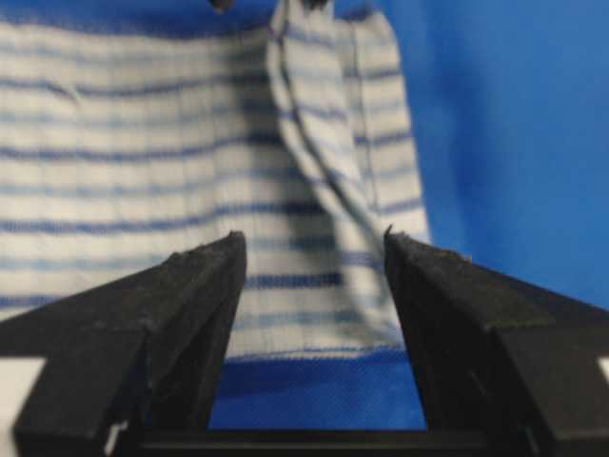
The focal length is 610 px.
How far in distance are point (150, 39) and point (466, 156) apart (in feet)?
0.449

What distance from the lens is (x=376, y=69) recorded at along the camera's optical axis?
0.797ft

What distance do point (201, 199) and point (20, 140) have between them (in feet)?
0.249

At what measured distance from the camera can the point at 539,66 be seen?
0.793ft

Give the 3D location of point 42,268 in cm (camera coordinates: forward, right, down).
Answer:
(22.0, -9.2, 1.6)

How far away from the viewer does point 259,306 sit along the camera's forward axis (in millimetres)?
216

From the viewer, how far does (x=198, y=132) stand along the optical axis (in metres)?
0.237

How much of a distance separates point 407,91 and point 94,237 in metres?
0.133

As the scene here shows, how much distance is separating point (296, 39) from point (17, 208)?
0.408 feet

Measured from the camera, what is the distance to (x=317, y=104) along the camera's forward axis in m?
0.230

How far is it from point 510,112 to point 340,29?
0.075 metres

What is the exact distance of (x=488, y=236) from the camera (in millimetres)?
220

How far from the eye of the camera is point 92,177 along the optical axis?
23.1 cm

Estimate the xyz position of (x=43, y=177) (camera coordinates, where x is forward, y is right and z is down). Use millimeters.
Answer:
(231, -96, -18)

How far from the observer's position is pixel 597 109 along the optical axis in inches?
9.25

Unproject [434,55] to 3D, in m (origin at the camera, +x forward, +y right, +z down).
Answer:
(0.245, 0.057, -0.068)

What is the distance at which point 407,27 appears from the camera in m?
0.250

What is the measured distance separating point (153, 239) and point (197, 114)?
53mm
